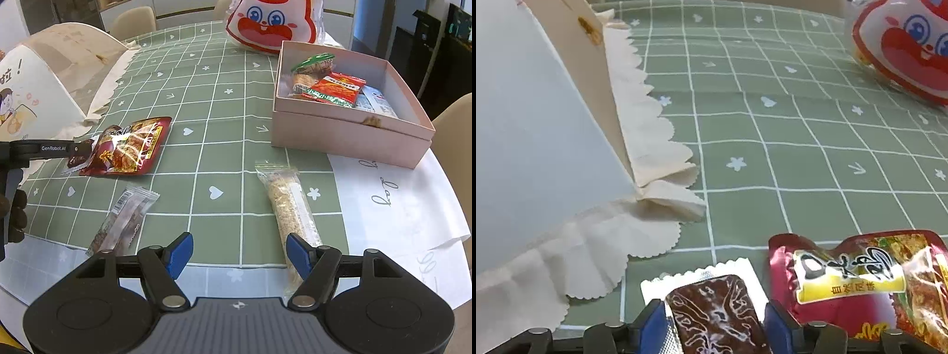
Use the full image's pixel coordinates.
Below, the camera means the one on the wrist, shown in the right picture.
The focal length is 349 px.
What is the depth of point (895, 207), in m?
0.238
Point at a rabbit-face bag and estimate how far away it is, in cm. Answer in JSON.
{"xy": [926, 25], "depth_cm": 32.0}
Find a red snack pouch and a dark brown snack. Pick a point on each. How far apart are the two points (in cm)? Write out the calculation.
Red snack pouch: pixel (875, 295), depth ≈ 16.5 cm
Dark brown snack: pixel (717, 328), depth ≈ 16.2 cm
Gap across the image ≈ 8.3 cm
Depth gap = 16.5 - 16.2 = 0.3 cm
Straight-line distance = sqrt(gap across the image^2 + depth gap^2) = sqrt(8.3^2 + 0.3^2) = 8.3 cm
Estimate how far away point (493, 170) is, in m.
0.147
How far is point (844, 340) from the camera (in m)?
0.090
